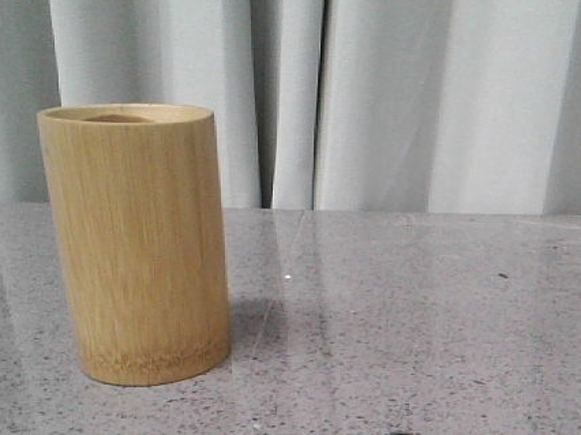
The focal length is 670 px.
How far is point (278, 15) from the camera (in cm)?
62.4
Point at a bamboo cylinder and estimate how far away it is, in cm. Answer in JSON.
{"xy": [134, 242], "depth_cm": 30.9}
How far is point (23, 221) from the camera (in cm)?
60.1
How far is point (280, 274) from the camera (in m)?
0.497
